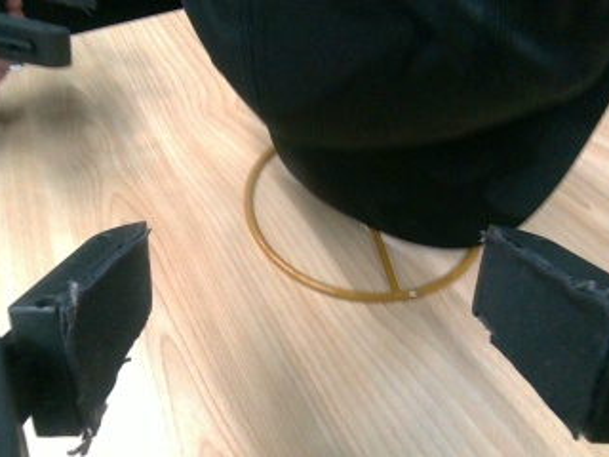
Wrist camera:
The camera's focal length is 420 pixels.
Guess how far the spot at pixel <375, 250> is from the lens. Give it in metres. approx. 0.263 m
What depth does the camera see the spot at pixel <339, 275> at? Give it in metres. approx. 0.251 m
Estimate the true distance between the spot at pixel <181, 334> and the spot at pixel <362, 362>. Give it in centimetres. approx. 9.8 cm
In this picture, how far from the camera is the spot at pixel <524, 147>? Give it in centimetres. approx. 22.2 cm
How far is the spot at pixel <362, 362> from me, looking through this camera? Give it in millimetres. approx. 218 mm
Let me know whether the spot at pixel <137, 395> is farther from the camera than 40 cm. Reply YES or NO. NO
